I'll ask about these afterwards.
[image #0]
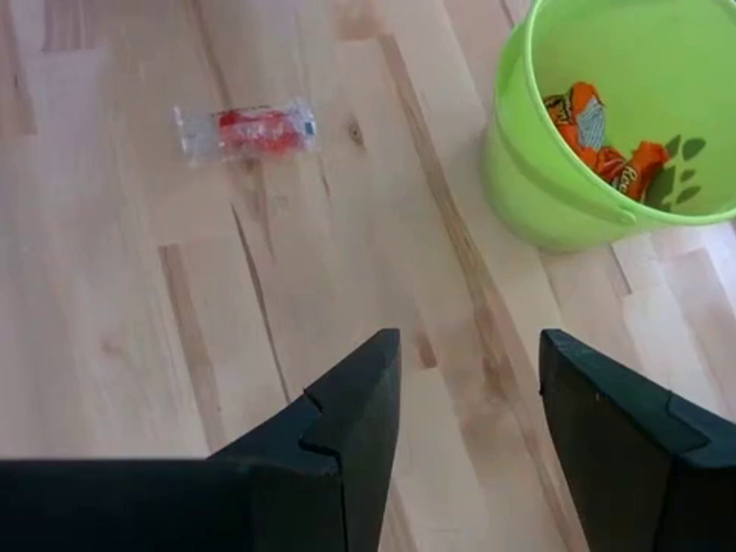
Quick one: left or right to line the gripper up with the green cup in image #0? right
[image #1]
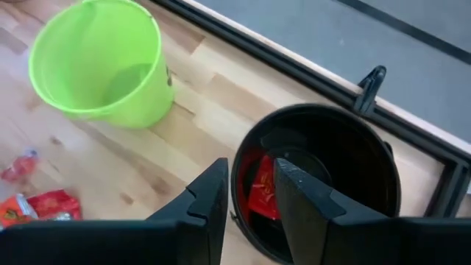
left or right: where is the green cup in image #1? left
